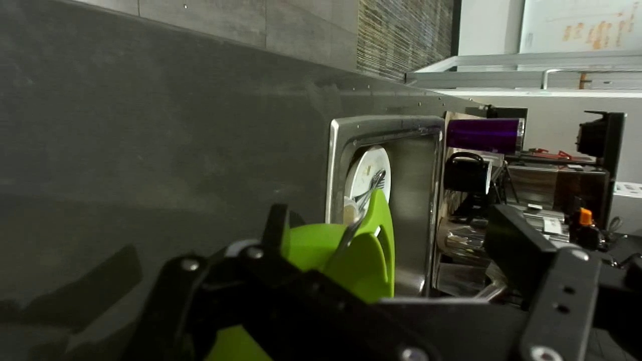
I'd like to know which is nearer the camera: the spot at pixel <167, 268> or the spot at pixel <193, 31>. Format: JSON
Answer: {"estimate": "spot at pixel <167, 268>"}
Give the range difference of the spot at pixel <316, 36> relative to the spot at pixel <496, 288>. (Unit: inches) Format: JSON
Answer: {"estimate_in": 50.1}
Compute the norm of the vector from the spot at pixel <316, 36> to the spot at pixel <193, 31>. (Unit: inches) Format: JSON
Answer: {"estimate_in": 72.7}
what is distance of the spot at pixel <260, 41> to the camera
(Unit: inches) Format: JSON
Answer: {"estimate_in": 60.9}
